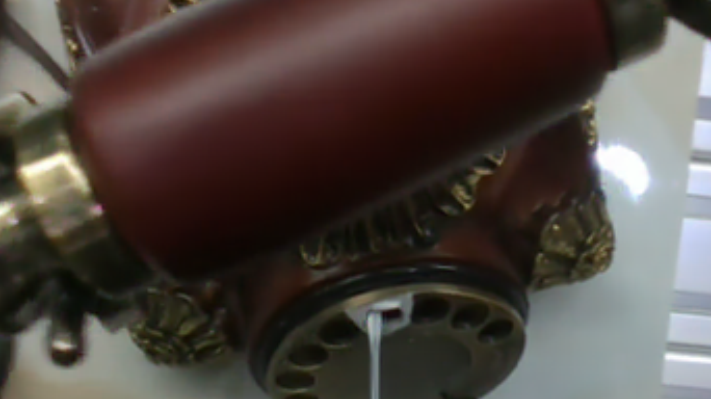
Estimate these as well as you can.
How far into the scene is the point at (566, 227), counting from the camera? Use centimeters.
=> 32cm.
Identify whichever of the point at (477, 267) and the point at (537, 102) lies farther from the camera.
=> The point at (477, 267).
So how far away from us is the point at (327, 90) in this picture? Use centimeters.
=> 11cm.
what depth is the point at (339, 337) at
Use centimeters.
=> 28cm.
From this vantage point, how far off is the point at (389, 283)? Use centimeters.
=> 26cm.
